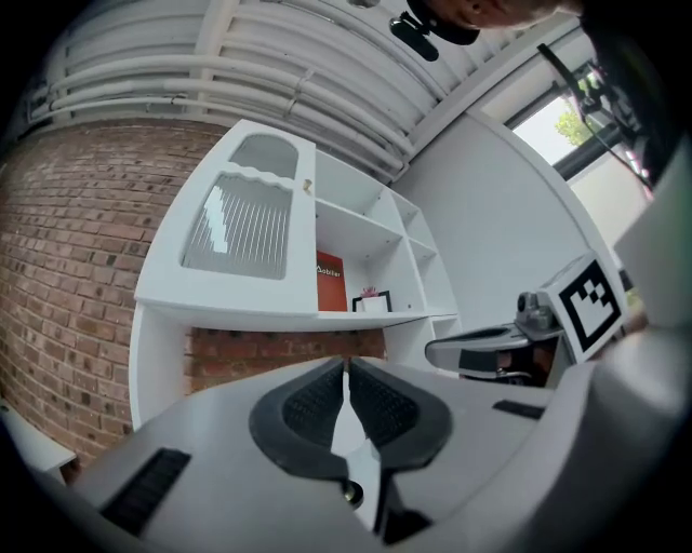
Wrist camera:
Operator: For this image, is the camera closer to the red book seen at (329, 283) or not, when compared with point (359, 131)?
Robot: Yes
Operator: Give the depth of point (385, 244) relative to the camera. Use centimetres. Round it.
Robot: Looks like 68 centimetres.
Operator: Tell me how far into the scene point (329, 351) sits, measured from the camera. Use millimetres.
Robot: Roughly 595 millimetres from the viewpoint.
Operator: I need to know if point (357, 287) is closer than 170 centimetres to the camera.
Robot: Yes
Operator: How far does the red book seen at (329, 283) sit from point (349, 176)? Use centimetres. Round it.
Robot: Estimated: 51 centimetres.
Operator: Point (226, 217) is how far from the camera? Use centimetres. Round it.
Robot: Roughly 26 centimetres from the viewpoint.
